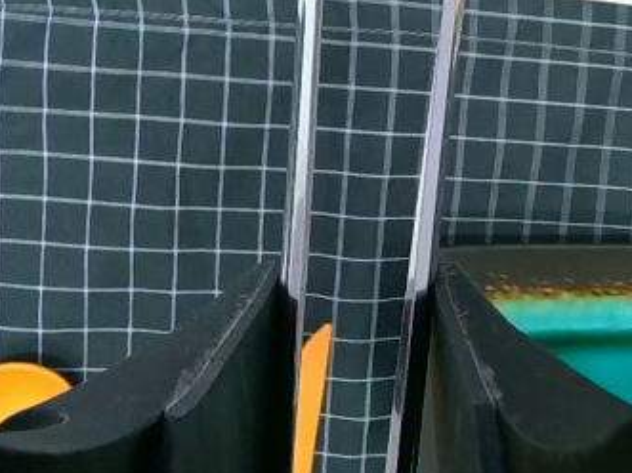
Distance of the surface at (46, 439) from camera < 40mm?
no

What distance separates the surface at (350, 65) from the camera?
Looks like 288mm.

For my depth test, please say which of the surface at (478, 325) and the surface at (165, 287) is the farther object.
The surface at (165, 287) is further.

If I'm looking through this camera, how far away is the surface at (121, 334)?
Estimated at 304mm.

